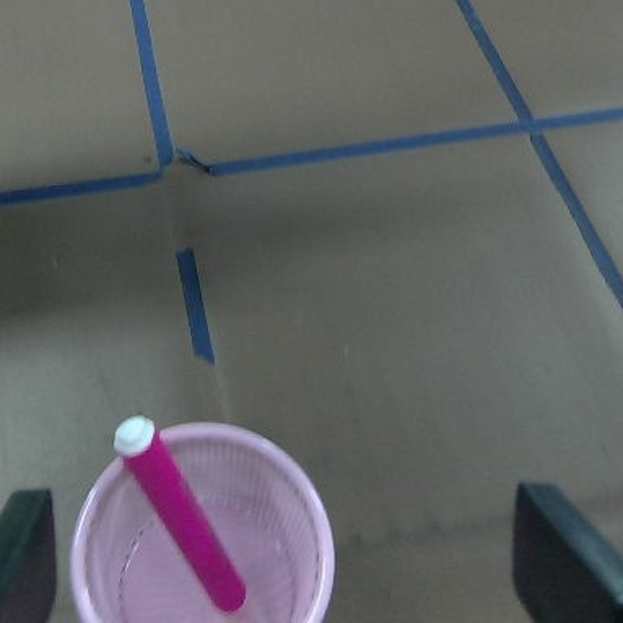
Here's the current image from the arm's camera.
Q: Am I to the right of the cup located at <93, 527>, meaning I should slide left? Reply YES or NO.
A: YES
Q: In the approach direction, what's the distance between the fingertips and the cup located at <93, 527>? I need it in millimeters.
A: Roughly 97 millimeters
